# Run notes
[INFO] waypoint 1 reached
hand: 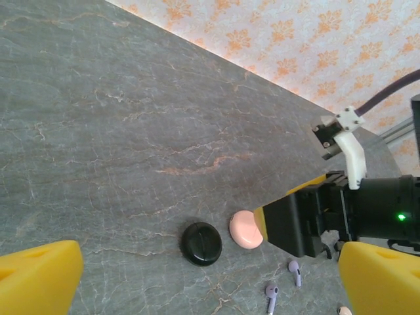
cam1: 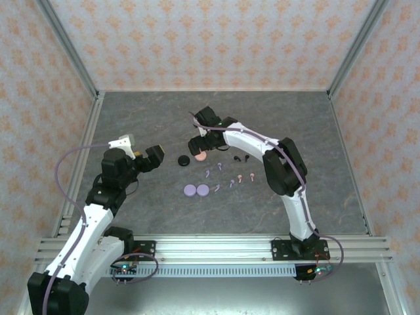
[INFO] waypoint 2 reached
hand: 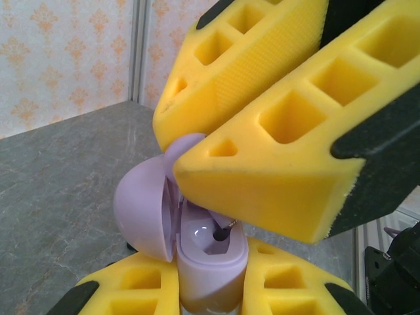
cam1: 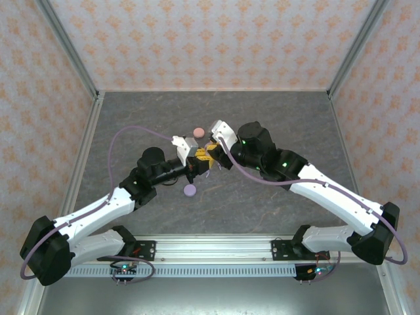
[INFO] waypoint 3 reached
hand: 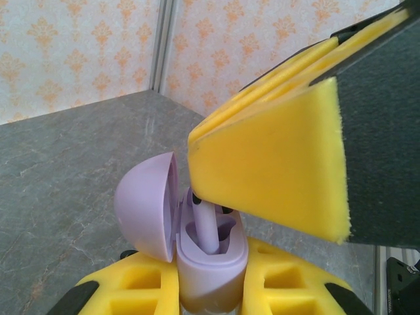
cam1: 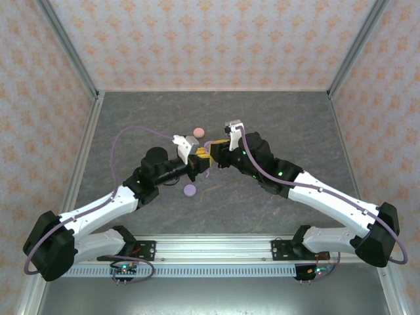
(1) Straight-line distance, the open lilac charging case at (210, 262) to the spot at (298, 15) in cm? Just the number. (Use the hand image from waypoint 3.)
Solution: 66.6
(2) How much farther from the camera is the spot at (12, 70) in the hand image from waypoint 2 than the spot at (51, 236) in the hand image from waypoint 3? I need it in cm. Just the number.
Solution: 18.2
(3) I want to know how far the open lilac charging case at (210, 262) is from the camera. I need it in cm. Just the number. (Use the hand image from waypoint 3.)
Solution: 6.6
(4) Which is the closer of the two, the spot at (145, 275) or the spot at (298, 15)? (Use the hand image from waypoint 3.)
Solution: spot at (145, 275)
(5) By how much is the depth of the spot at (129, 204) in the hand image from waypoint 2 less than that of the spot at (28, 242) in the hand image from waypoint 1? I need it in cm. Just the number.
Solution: 15.7
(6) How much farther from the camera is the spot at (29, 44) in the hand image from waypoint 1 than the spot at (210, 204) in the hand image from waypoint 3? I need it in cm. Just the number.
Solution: 25.0
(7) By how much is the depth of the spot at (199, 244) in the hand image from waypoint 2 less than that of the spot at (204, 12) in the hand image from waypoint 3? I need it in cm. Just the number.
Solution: 62.6
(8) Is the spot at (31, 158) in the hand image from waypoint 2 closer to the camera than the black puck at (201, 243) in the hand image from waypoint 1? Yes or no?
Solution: No.
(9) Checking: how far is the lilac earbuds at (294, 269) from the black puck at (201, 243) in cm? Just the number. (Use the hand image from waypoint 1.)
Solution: 15.0
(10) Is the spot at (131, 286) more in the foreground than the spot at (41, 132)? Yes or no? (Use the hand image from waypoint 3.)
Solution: Yes.
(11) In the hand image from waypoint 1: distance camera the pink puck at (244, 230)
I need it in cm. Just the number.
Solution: 32.8
